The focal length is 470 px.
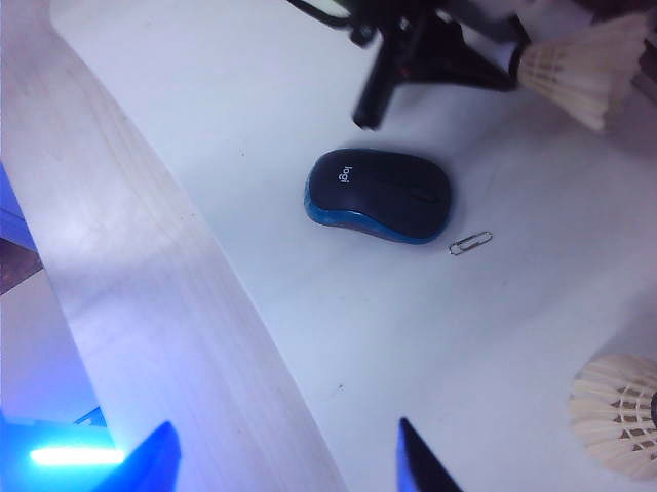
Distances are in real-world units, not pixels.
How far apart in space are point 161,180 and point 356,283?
22.7 centimetres

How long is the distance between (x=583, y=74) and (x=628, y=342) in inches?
6.30

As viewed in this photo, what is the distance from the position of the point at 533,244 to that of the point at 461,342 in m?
0.078

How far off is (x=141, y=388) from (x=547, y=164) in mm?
343

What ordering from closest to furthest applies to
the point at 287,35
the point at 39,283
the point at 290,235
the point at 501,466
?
1. the point at 501,466
2. the point at 290,235
3. the point at 287,35
4. the point at 39,283

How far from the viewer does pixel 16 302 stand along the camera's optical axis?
4.194 ft

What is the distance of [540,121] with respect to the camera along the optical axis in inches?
12.66

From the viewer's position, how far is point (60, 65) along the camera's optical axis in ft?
1.612

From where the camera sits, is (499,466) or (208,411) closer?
(499,466)

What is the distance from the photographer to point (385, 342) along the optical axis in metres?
0.292

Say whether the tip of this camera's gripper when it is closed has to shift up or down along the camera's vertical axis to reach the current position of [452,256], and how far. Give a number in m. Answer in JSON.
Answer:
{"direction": "up", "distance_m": 0.029}

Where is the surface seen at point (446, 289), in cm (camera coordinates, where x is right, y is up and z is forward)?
(7.1, -2.9, 29.6)

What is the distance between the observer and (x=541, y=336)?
27.7cm

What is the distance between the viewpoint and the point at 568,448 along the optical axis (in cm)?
25.7

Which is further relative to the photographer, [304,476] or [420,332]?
[304,476]

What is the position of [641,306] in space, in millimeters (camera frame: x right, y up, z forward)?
(179, -37, 273)

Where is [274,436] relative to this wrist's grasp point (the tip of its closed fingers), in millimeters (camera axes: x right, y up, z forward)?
(-35, -103, 245)

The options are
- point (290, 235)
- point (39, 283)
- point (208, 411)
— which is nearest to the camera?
point (290, 235)

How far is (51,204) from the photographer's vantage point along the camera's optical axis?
440 millimetres

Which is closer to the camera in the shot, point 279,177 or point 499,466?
point 499,466

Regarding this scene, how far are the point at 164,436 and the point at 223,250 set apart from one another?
0.823 ft

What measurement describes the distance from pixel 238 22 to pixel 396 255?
24.9 centimetres

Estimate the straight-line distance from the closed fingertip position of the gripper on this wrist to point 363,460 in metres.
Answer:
0.200

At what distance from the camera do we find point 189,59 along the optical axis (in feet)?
1.298

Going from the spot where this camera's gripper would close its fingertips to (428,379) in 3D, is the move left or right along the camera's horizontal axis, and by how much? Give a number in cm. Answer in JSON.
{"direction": "right", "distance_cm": 6.5}

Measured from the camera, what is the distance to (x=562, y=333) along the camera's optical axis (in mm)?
276

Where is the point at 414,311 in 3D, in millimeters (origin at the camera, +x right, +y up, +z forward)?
(50, -42, 295)
